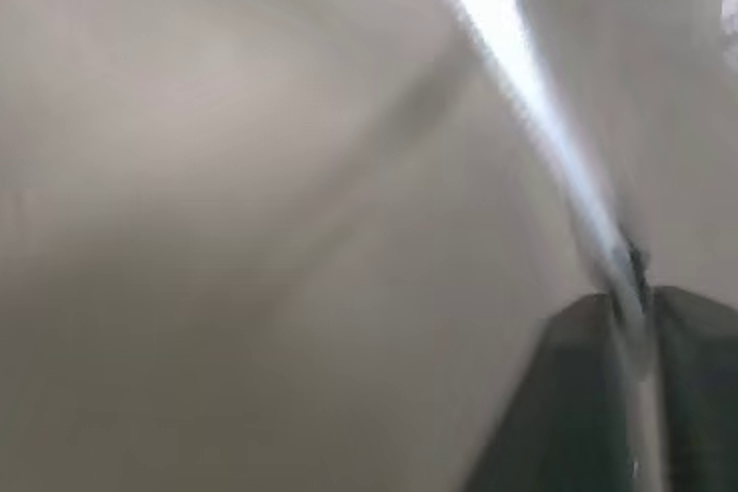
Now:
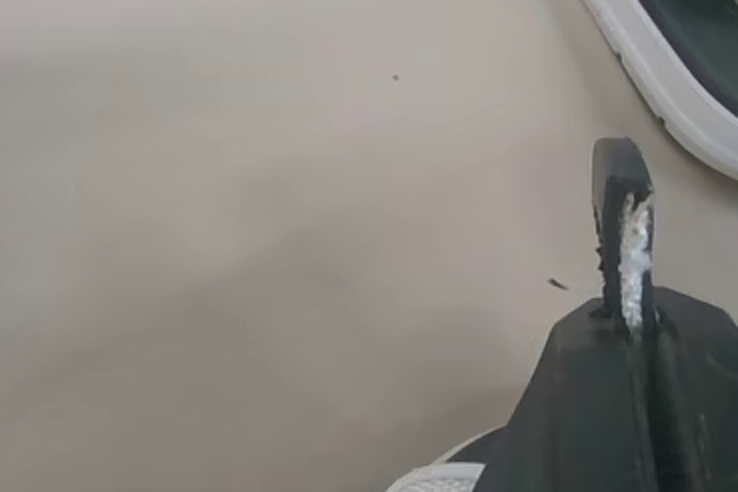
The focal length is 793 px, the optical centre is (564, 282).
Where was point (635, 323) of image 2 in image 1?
moved
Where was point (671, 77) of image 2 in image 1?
out of view
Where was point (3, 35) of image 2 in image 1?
out of view
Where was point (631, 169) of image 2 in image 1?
moved
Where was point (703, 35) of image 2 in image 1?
out of view
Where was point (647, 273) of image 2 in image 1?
moved
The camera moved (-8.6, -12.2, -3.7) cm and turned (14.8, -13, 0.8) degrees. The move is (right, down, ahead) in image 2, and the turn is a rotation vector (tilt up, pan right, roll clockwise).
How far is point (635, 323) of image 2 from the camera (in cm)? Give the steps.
In image 1: it moved, so can't triangulate
Depth ~ 8.2 cm
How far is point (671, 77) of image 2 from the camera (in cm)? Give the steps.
In image 1: out of view, so can't triangulate
Depth ~ 32.2 cm
